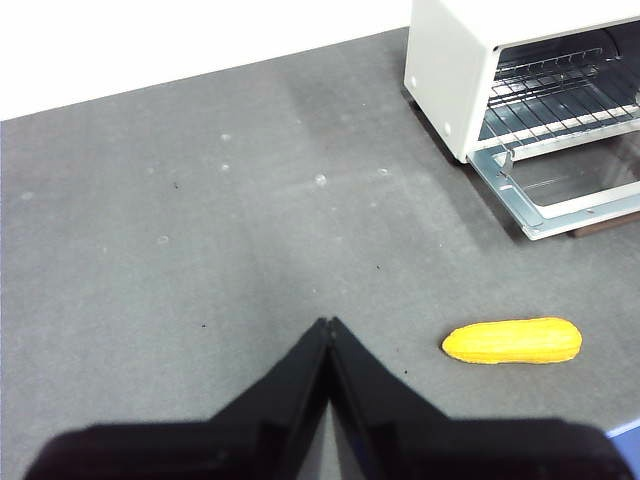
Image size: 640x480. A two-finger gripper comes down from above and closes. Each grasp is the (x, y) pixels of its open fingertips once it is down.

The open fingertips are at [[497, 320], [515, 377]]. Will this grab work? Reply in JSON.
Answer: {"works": true}

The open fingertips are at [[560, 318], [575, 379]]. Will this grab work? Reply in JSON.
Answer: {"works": false, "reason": "off_balance"}

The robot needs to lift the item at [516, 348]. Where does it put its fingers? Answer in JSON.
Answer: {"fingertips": [[505, 318], [517, 378]]}

